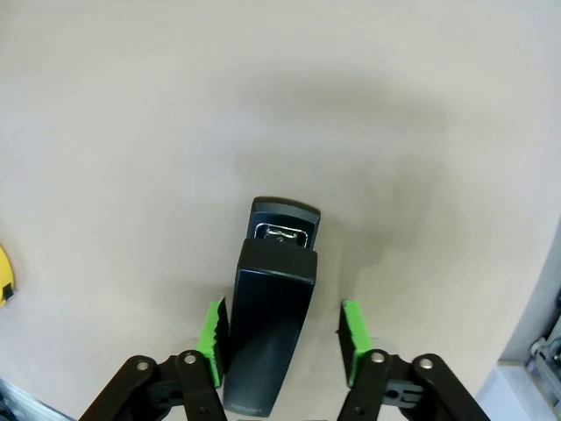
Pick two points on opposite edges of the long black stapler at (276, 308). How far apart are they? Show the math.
True span ≈ 2.5 cm
Endpoints: (232, 301), (306, 313)
Span in pixels = √((306 − 232)² + (313 − 301)²) = 75 px
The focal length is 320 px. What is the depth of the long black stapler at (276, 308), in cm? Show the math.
Depth = focal length × true span ÷ span in pixels = 320 × 2.5 ÷ 75 = 10.7 cm
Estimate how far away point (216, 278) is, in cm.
16.8
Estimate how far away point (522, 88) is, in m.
0.125
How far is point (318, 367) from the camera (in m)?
0.184
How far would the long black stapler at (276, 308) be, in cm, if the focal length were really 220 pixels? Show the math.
Depth = focal length × true span ÷ span in pixels = 220 × 2.5 ÷ 75 = 7.3 cm
